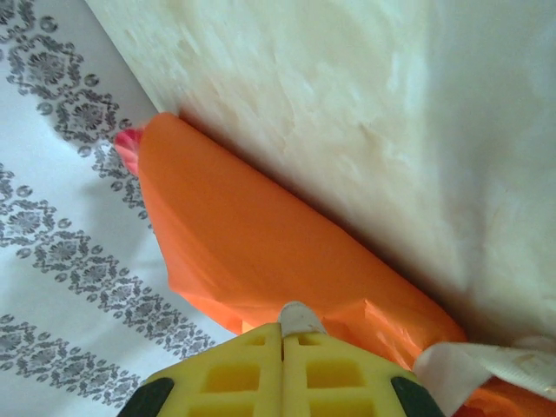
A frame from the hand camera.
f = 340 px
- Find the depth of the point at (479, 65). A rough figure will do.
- Approximately 8 cm.
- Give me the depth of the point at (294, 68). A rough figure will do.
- Approximately 14 cm.
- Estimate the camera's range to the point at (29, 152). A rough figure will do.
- Approximately 36 cm.
